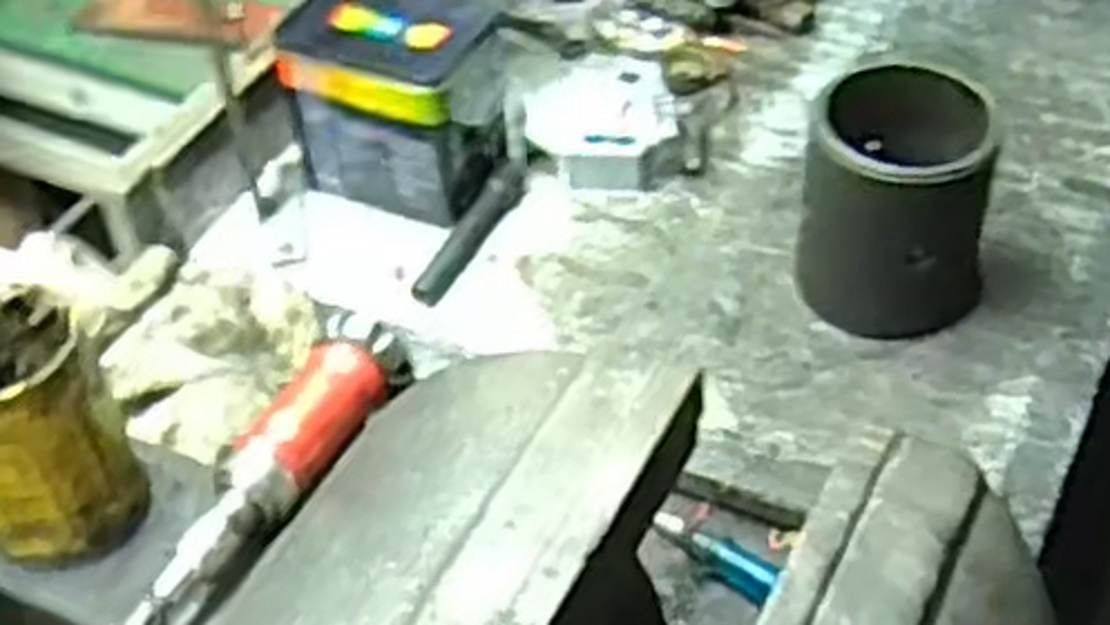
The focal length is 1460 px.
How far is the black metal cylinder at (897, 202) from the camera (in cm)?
89.4
